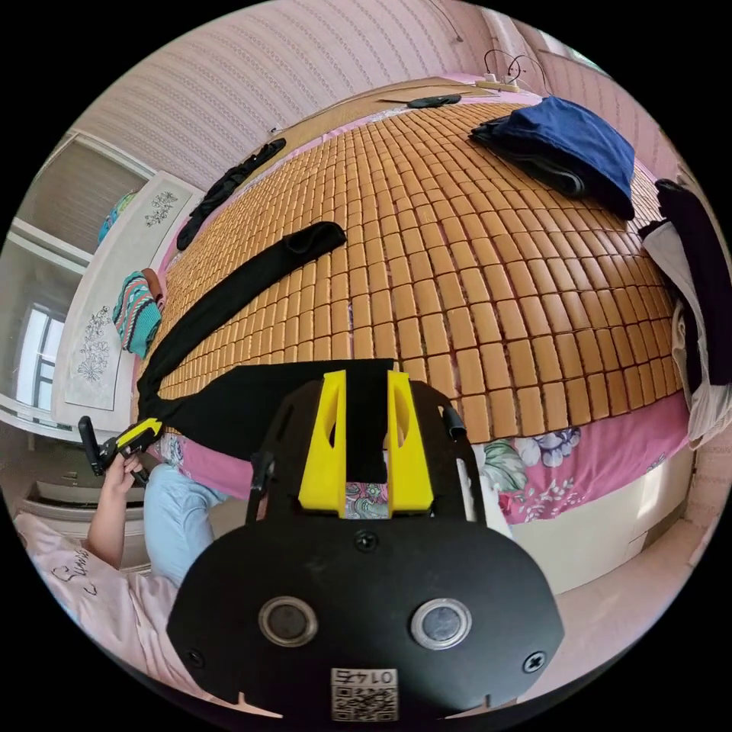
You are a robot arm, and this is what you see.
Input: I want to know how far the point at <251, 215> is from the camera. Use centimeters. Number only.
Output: 40.7
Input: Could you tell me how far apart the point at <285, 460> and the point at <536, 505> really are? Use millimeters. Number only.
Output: 204
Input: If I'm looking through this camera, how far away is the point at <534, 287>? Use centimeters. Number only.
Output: 14.5
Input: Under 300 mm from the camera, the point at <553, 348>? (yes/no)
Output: Yes.
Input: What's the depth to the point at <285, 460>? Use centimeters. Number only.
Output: 6.9
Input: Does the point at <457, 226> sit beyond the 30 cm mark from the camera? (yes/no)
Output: No.
